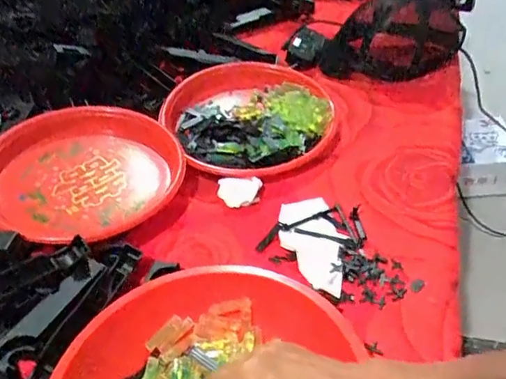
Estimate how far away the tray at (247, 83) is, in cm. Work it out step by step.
Edge pixels: (158, 119), (336, 119)
True size ≈ 26.5 cm
Apparent size = 336 - 158 = 178 px
Focal length ≈ 510 px
Depth = focal length * true size / apparent size = 510 * 26.5 / 178 = 75.9 cm
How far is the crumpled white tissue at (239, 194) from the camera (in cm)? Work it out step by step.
Edge pixels: (218, 184), (262, 184)
True size ≈ 5.8 cm
Apparent size = 262 - 218 = 44 px
Depth = focal length * true size / apparent size = 510 * 5.8 / 44 = 67.2 cm
